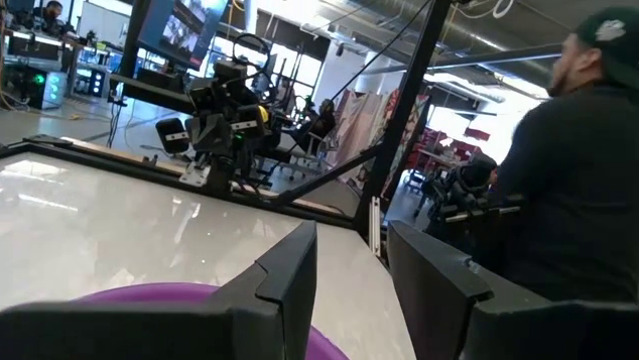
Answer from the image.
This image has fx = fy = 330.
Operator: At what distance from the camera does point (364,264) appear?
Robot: 62.9 cm
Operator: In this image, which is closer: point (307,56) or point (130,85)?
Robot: point (130,85)
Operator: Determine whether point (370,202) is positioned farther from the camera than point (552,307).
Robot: yep
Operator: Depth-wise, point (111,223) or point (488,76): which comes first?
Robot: point (111,223)
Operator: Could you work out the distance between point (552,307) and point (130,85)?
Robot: 143.2 cm
